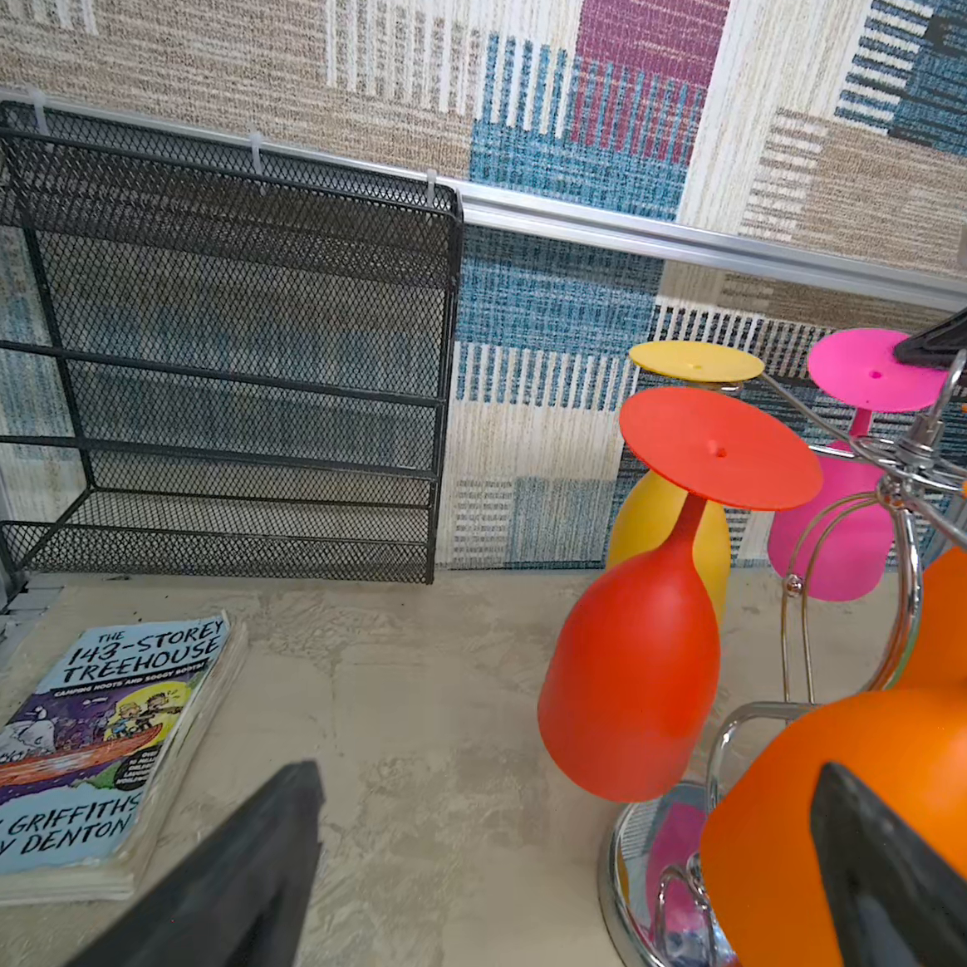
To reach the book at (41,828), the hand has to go left.
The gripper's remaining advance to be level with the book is 0.141 m.
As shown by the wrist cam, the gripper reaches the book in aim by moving down.
